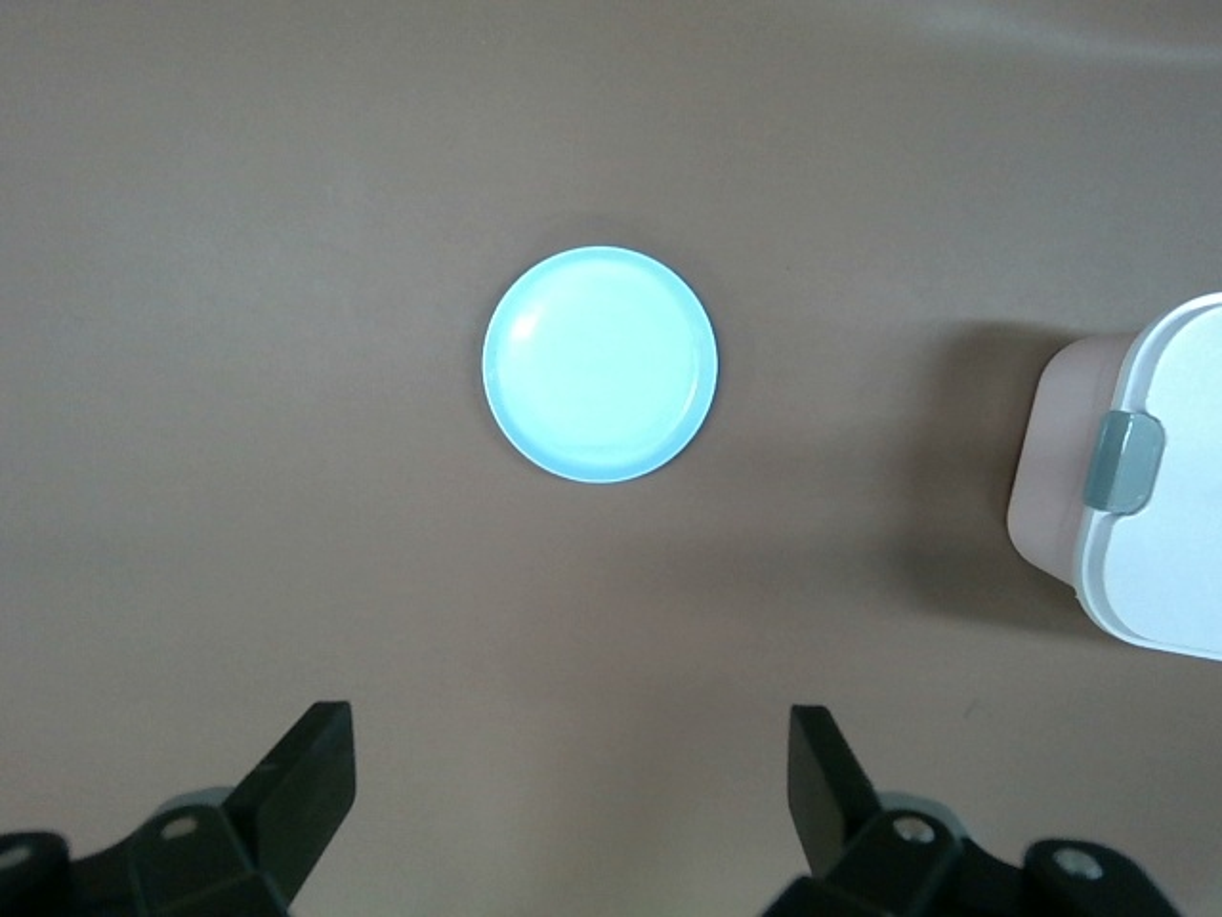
1. Width of the blue plate please. Report lengths in inches. Answer in a sentence.
It's about 7.4 inches across.
2. What's the straight distance from the blue plate at [600, 362] over to the white lidded box at [1171, 516] (inches)? Answer in a sentence.
It's about 16.2 inches.
